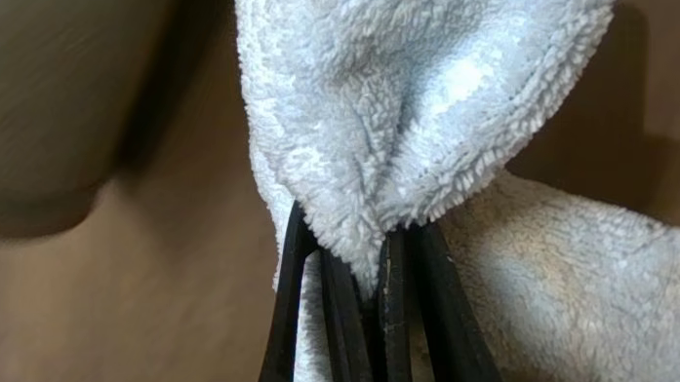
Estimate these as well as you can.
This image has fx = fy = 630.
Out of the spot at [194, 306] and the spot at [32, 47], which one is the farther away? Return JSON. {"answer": "spot at [194, 306]"}
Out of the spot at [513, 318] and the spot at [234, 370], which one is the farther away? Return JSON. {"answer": "spot at [234, 370]"}
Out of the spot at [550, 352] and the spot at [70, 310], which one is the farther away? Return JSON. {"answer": "spot at [70, 310]"}
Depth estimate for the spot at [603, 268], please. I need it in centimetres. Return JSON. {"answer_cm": 12.9}
